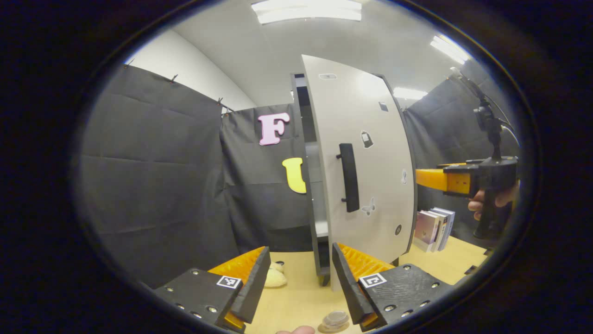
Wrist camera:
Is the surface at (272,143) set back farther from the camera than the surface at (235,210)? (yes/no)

yes

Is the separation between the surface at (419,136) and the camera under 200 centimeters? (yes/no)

yes

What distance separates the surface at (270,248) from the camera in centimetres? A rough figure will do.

97

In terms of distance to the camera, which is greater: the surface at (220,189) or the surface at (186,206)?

surface at (220,189)

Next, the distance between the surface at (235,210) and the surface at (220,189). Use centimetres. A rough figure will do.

22

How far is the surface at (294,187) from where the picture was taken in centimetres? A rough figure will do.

107

